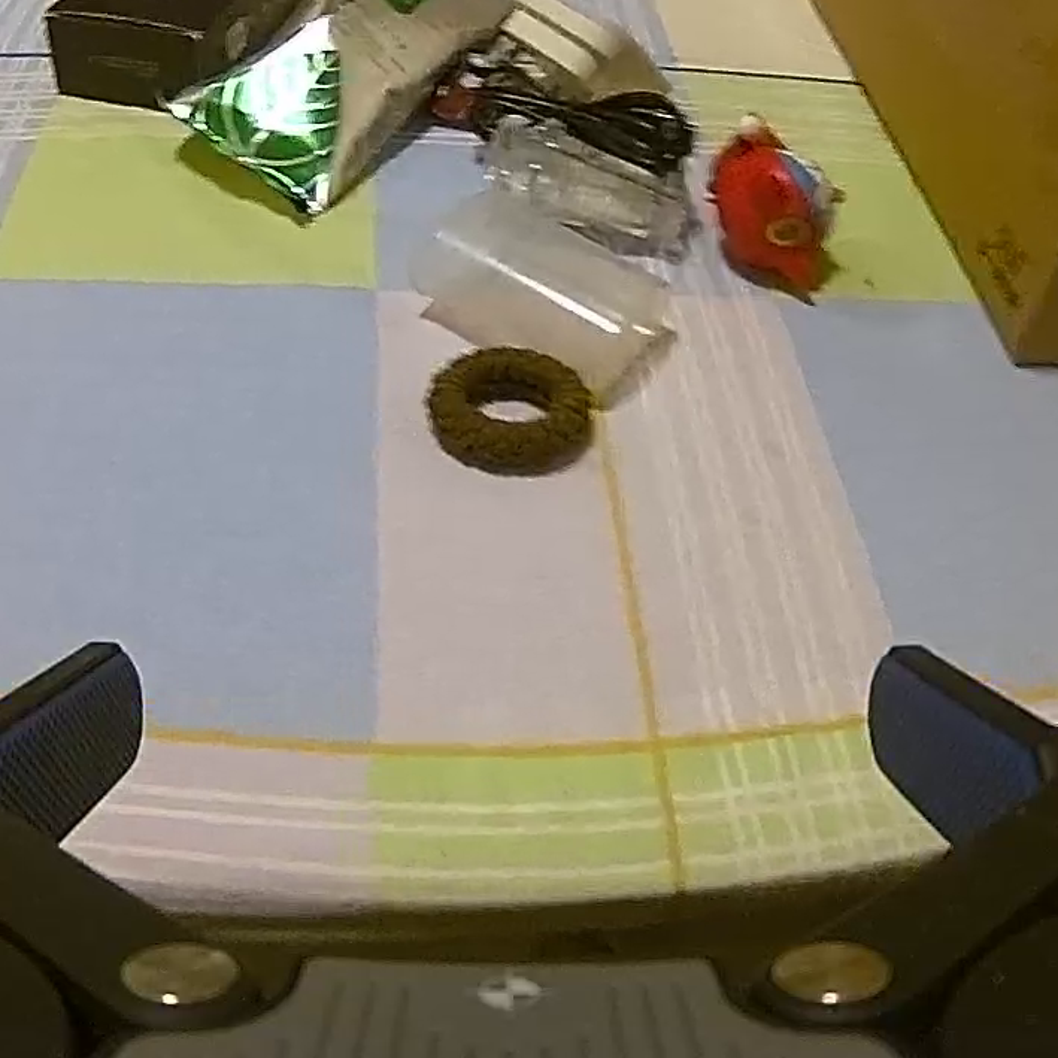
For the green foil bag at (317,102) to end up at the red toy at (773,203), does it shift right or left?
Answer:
right
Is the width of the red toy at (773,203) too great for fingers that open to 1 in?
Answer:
yes
